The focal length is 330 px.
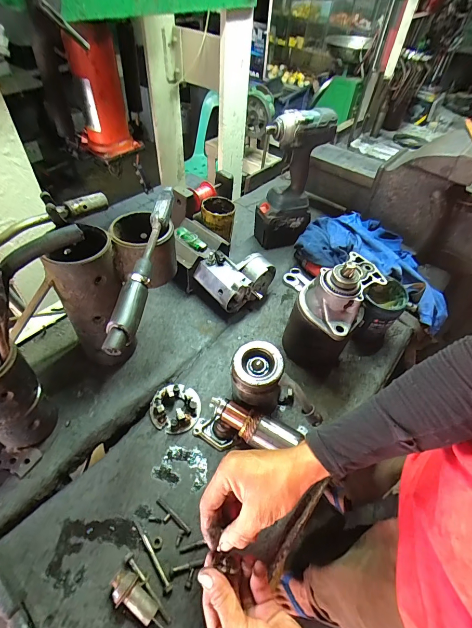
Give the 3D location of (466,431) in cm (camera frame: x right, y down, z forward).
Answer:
(23.2, 11.9, 32.8)

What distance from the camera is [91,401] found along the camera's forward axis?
0.528 m

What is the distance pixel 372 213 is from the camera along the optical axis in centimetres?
80.9

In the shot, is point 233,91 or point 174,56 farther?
point 174,56

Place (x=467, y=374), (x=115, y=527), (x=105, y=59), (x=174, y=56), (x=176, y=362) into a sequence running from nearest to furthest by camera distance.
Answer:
(x=467, y=374), (x=115, y=527), (x=176, y=362), (x=105, y=59), (x=174, y=56)

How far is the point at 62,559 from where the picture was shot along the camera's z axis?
1.302 ft

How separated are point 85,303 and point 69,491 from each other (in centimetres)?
25.9

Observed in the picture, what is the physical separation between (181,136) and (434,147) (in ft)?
2.978

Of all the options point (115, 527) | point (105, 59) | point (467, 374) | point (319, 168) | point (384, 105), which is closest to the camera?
point (467, 374)

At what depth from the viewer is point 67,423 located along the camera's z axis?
1.639ft

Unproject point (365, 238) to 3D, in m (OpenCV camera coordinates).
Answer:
(0.295, -0.173, 0.745)

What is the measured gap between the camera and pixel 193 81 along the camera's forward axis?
1.052 metres

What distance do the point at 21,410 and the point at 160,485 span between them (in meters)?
0.212

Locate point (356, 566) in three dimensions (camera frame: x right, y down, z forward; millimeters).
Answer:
(193, 406, 523)

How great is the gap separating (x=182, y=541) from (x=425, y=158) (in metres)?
0.791

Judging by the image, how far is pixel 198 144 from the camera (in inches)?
89.28

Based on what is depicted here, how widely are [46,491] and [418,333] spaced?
0.723 meters

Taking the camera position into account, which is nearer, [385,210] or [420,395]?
[420,395]

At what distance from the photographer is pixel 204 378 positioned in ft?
1.884

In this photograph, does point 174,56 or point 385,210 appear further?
point 174,56

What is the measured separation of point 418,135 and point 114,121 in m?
1.136

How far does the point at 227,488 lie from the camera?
1.138 feet

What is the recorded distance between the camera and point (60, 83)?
72.1 centimetres
